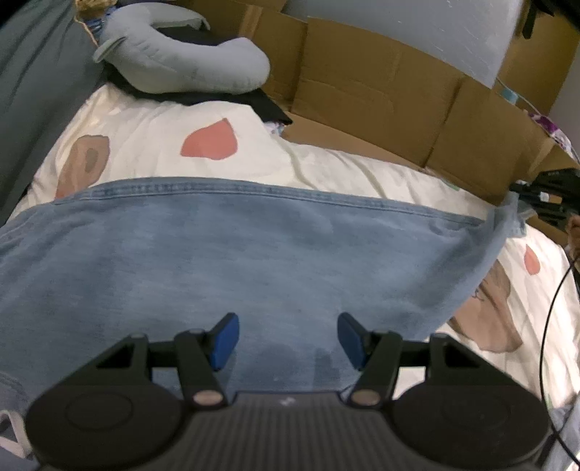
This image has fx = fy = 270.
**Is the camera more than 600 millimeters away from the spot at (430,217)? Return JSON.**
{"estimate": false}

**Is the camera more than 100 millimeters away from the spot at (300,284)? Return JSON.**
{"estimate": true}

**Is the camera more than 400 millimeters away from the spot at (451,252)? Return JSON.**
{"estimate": false}

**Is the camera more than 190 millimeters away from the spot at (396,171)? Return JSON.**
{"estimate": true}

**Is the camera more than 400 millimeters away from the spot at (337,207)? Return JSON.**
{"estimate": false}

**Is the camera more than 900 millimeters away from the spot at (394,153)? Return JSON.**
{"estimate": false}

